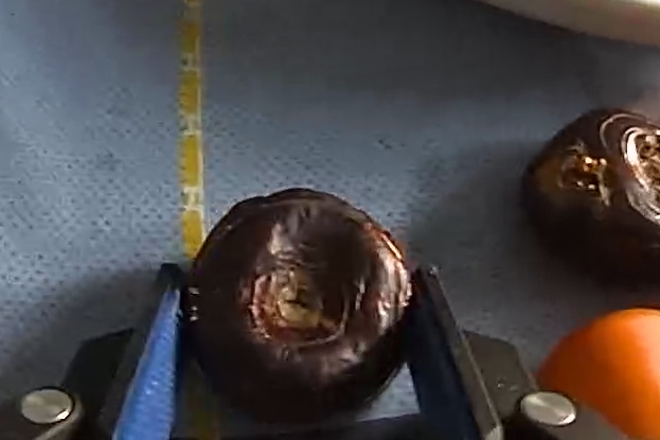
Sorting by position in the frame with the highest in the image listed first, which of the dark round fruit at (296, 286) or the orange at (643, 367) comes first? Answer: the dark round fruit
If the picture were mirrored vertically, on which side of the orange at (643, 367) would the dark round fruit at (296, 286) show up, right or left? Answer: left
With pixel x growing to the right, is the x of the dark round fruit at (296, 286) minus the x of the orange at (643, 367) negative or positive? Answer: negative
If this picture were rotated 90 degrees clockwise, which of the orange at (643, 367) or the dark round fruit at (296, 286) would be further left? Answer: the orange
